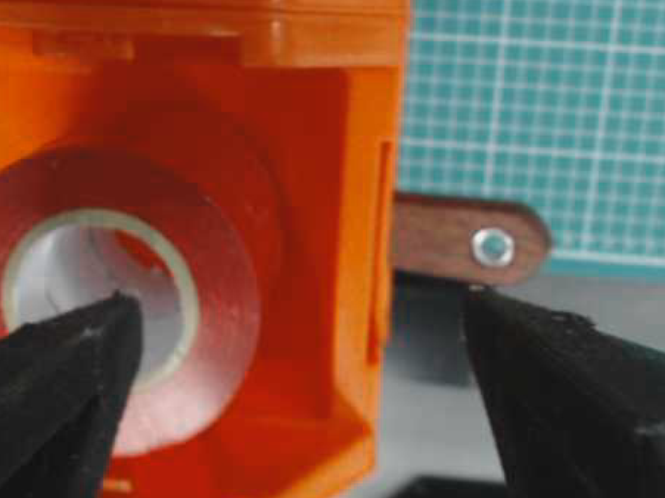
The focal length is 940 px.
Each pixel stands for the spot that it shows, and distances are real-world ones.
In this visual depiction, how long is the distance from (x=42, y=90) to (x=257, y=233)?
0.273ft

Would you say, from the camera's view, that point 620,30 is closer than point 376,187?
No

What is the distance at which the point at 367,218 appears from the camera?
213mm

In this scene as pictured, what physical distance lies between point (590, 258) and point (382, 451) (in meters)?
0.15

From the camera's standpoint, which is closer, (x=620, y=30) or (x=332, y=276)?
(x=332, y=276)

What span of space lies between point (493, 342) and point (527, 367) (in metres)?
0.02

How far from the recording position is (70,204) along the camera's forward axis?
0.17m

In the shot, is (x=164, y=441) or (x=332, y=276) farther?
(x=332, y=276)

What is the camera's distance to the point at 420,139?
18.08 inches

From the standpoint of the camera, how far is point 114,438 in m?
0.15

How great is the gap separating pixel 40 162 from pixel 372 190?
73mm

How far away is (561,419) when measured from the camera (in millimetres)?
119

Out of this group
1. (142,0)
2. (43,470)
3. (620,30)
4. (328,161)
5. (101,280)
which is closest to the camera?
(43,470)

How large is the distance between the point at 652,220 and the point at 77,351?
0.38 m

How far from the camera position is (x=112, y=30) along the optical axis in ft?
0.55

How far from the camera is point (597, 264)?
470 mm

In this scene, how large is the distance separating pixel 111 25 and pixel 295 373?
10.8 cm

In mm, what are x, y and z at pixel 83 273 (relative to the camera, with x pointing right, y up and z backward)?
(-52, -5, -195)

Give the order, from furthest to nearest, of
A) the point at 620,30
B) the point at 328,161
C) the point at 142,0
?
the point at 620,30
the point at 328,161
the point at 142,0

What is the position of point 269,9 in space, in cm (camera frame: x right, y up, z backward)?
(-1.1, 4.2, -16.7)

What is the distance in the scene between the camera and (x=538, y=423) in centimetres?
13.8

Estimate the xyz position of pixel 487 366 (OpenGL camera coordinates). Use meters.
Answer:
(0.025, -0.019, -0.151)

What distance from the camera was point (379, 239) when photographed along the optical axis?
8.75 inches
